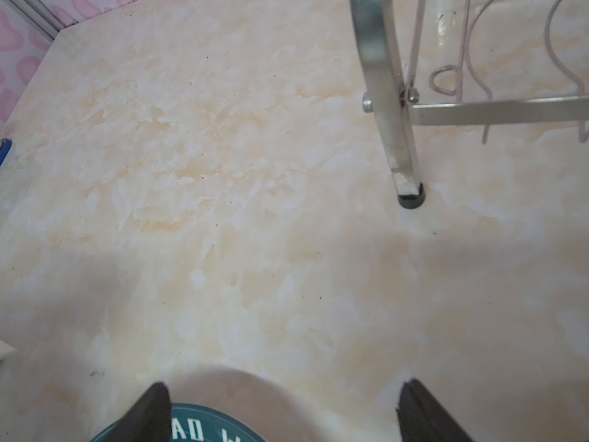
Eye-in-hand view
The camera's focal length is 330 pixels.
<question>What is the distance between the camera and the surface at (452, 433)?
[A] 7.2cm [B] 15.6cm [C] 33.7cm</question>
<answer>A</answer>
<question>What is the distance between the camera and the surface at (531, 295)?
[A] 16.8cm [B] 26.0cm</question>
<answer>A</answer>
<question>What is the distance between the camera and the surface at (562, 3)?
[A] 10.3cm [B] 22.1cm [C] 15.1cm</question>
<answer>B</answer>
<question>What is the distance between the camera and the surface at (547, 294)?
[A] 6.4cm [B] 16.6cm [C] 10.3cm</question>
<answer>B</answer>
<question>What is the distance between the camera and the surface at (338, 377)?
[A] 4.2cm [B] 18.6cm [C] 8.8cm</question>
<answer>B</answer>
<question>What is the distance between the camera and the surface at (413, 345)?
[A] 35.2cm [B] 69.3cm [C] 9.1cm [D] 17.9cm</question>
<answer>D</answer>
